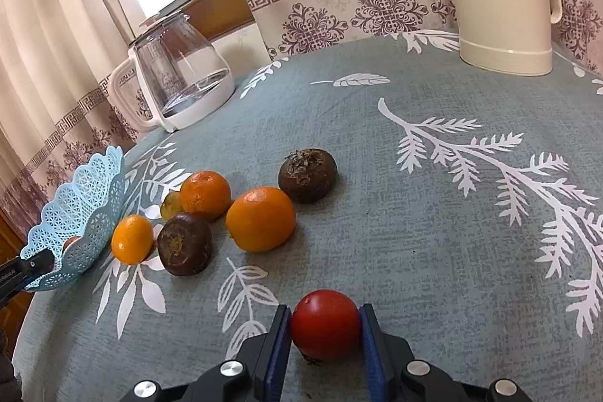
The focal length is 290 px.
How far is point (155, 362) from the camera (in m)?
0.146
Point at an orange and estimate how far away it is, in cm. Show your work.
Position in the image: (260, 222)
Edge pixels: (232, 236), (291, 202)
Size in pixels = sqrt((291 - 232)**2 + (236 - 202)**2) = 68 px
Real size ~ 4.0 cm
Distance from the camera = focal length * real size / size in pixels = 290 * 4.0 / 68 = 17.1 cm
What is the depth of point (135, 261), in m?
0.206
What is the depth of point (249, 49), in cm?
54.0
